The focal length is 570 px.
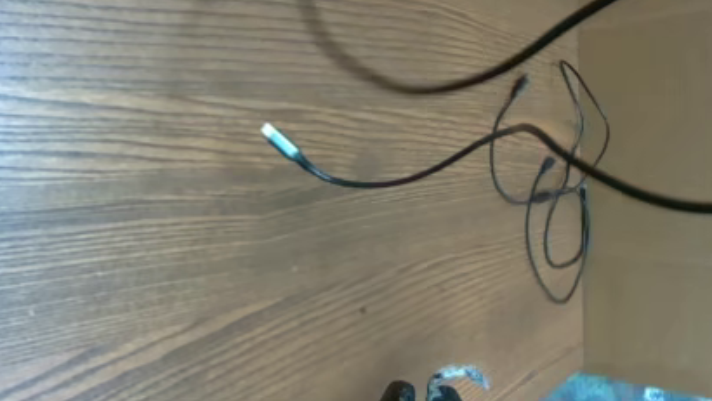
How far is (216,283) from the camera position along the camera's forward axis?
0.444 m

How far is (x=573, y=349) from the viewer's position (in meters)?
0.920

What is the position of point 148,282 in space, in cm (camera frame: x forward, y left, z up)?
(40.7, 14.1, -5.6)

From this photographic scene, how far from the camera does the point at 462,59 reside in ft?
2.201

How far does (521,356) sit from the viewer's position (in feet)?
2.585

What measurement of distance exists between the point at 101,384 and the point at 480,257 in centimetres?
45.5

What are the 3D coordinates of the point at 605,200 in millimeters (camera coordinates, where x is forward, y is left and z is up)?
(908, -420, 0)

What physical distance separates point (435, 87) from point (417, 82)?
0.032 metres

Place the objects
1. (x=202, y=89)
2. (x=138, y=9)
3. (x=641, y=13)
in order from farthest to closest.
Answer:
(x=641, y=13) > (x=202, y=89) > (x=138, y=9)

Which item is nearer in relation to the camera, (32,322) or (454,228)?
(32,322)

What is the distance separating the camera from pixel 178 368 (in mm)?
422

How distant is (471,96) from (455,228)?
0.540 ft

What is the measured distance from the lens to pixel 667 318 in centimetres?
85.2

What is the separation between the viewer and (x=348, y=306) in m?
0.542

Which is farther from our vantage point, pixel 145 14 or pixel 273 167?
pixel 273 167

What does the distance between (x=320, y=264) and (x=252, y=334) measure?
87 millimetres

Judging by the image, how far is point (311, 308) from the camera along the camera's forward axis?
20.03 inches

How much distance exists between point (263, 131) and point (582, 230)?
0.663m

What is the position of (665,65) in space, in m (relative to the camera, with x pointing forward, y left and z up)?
(0.822, -0.479, 0.211)

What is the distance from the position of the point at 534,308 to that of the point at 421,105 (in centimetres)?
38.1

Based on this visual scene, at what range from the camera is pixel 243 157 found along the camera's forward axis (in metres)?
0.460

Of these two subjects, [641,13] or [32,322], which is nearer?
[32,322]

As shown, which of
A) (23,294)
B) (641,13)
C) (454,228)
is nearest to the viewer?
(23,294)
